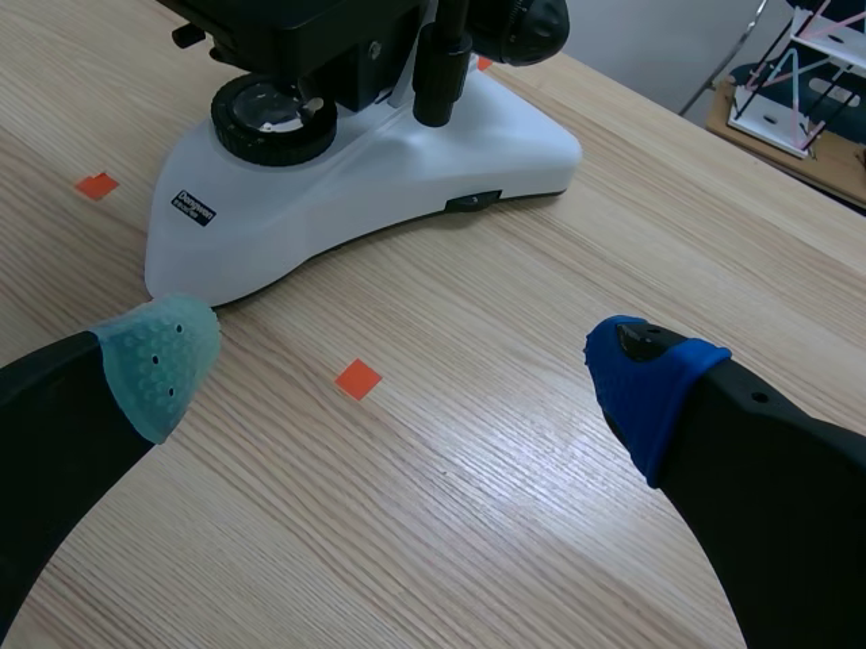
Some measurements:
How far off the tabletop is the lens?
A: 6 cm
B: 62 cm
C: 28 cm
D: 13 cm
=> C
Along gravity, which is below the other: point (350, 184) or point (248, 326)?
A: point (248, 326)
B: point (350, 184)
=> A
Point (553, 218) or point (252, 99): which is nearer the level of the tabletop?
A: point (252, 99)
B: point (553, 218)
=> B
